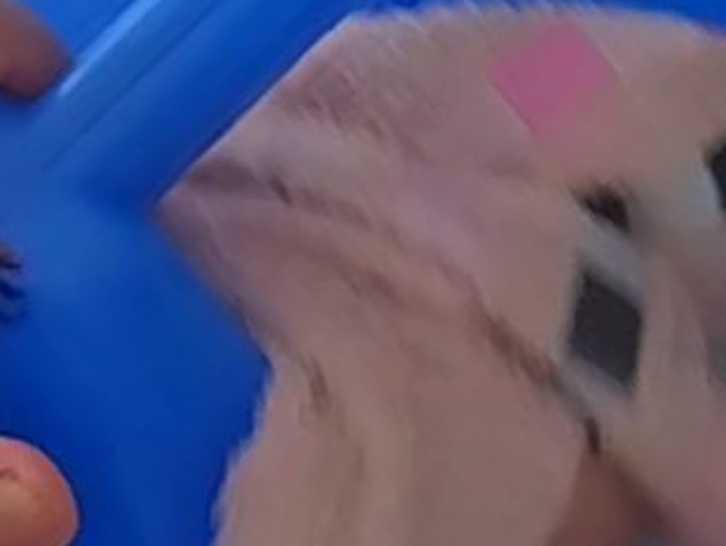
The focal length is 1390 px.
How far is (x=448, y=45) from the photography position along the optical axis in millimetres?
297

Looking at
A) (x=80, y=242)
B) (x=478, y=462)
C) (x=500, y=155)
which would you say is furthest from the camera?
(x=500, y=155)

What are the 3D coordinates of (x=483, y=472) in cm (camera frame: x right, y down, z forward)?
(2.3, 3.7, 26.1)

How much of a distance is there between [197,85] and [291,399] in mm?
59

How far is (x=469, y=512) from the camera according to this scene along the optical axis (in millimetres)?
258

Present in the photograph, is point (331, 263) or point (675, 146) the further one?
point (675, 146)

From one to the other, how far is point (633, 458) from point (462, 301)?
0.05 meters

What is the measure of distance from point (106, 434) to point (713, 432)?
0.396 ft

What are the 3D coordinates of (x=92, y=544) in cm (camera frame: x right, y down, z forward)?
(-5.1, 5.1, 25.8)

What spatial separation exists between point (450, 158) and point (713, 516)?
92 millimetres

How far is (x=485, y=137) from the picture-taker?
0.964ft

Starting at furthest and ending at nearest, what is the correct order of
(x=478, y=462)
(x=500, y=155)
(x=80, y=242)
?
(x=500, y=155)
(x=478, y=462)
(x=80, y=242)

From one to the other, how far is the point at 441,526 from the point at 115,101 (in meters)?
0.10

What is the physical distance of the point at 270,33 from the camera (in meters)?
0.26

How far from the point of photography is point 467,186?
0.961 feet

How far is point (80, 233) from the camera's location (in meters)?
0.23

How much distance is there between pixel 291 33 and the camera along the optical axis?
0.27m

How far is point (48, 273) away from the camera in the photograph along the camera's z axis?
0.24m

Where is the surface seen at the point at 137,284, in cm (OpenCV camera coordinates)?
(-3.9, 0.2, 23.8)

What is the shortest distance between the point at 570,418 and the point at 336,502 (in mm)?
58

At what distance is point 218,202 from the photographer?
0.28 meters

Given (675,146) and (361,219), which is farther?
(675,146)
